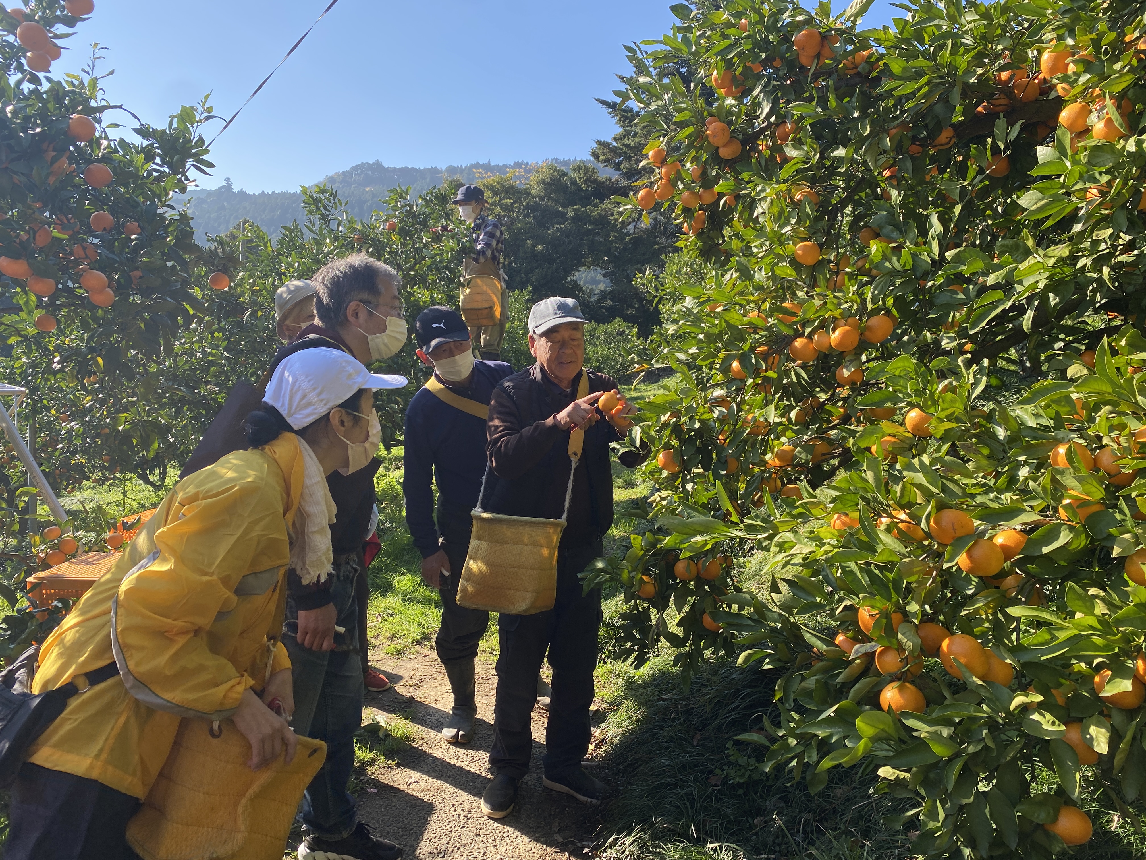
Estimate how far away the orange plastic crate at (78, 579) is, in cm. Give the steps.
Opposite edges: (29, 592), (118, 557)
Physical span ≈ 37.0 cm
Span in the image = √((118 - 29)² + (592 - 557)²) = 96 px
Focal length ≈ 690 px
Distance = focal length · physical span / span in the image = 690 · 37.0 / 96 = 265.9 cm
